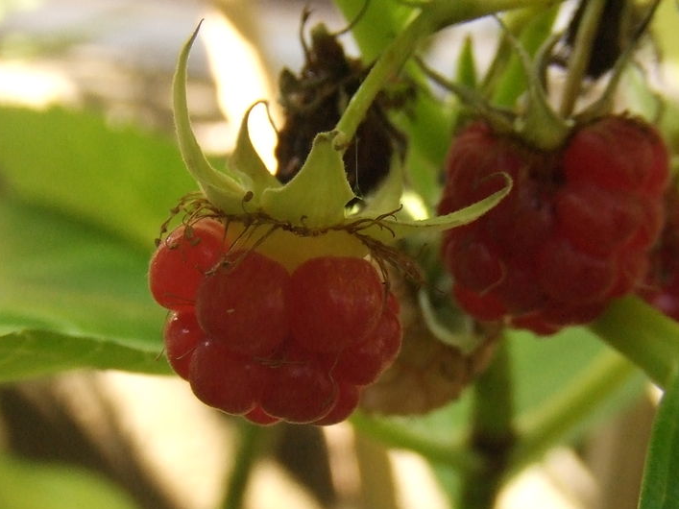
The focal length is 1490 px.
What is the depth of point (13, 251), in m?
0.181
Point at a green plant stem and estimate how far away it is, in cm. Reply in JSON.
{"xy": [509, 1], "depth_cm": 9.2}
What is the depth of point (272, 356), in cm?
9.1
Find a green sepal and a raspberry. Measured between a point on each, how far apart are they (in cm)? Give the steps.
Green sepal: pixel (305, 187), depth ≈ 8.7 cm
Raspberry: pixel (275, 321), depth ≈ 9.1 cm
Gap across the image ≈ 0.8 cm
Depth gap = 9.1 - 8.7 = 0.4 cm
Distance = √(gap across the image² + depth gap²) = √(0.8² + 0.4²) = 0.9 cm
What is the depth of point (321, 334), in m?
0.089
